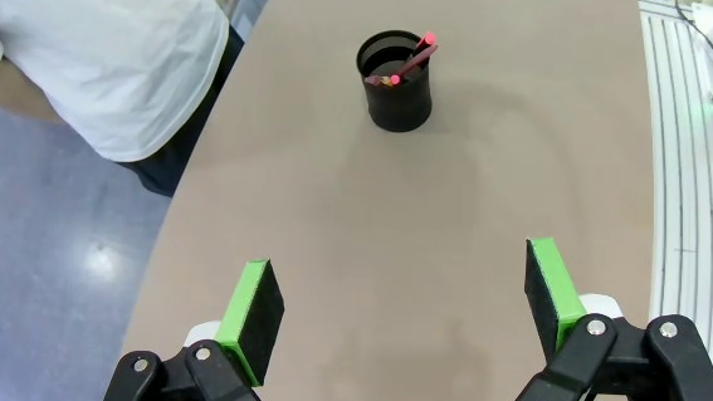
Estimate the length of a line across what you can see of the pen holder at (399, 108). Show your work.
Actual size ≈ 12.5 cm
Edge pixels: (384, 31), (410, 130)
Size in pixels = √((410 - 384)² + (130 - 31)²) = 102 px
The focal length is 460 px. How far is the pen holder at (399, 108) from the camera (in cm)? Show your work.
Distance = focal length × actual size / size in pixels = 460 × 12.5 / 102 = 56.4 cm
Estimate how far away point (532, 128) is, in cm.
56.0
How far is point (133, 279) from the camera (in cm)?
146.6
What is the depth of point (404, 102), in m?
0.521
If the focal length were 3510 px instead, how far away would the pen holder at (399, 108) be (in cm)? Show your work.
Distance = focal length × actual size / size in pixels = 3510 × 12.5 / 102 = 430.1 cm
